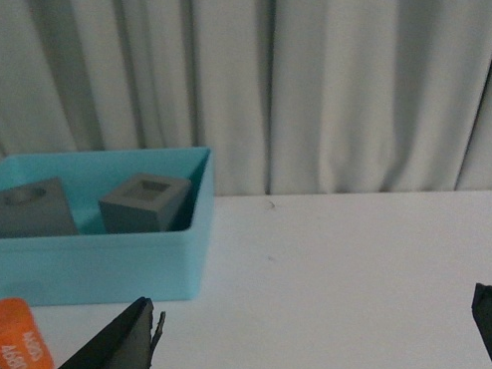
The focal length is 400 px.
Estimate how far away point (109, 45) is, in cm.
54.5
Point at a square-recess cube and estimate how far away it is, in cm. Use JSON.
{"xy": [143, 205], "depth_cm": 49.6}
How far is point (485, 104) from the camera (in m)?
0.597
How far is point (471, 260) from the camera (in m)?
0.526
